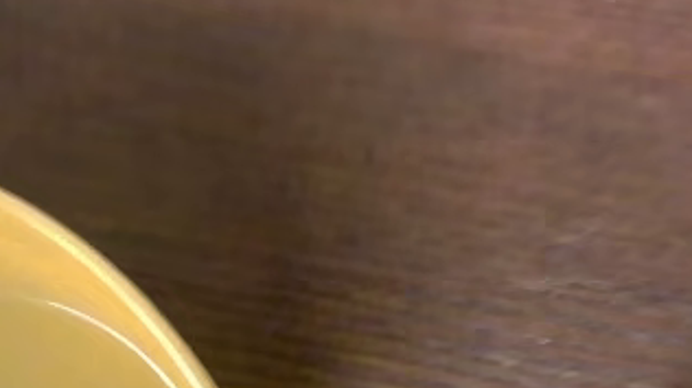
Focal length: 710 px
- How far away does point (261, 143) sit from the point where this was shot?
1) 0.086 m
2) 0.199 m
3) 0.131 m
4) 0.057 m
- 3
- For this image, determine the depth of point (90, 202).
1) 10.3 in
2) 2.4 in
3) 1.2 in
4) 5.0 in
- 4
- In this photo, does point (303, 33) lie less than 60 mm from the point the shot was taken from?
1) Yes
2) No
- 2
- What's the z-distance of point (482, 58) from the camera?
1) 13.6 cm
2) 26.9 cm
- 1
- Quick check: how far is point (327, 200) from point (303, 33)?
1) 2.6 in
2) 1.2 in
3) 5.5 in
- 2
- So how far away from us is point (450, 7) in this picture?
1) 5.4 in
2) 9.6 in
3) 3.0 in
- 1
